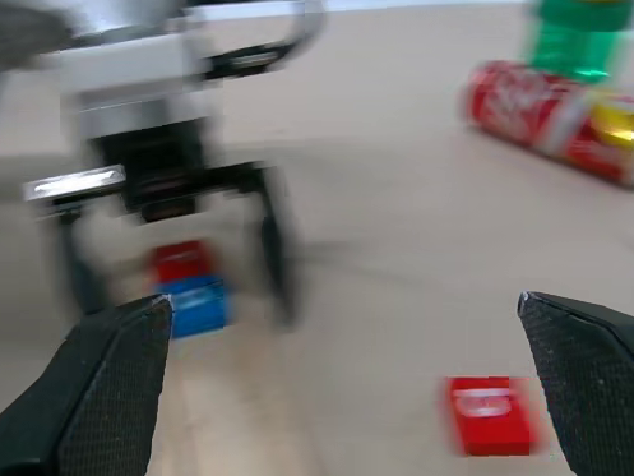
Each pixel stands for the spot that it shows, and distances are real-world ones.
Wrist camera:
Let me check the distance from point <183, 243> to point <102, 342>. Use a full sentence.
Measured point to point, point <183, 243> and point <102, 342> are 201 millimetres apart.
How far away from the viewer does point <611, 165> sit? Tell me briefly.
The scene depth at point <611, 165> is 339 millimetres.
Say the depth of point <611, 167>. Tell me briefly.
Point <611, 167> is at a depth of 339 millimetres.
